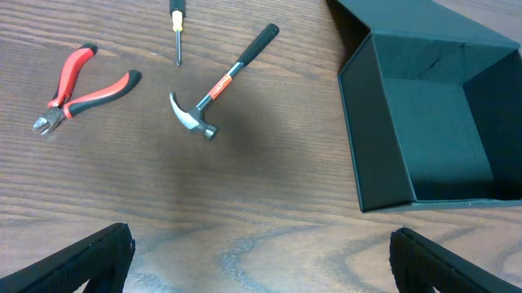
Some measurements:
To separate the pliers @ [64, 108] from the hammer @ [191, 118] by inserting the gripper between them, on which side of the pliers @ [64, 108] does it enter in the image, left or right?
right

If the robot was trying to centre the pliers @ [64, 108], did its aim overshoot to the right?
yes

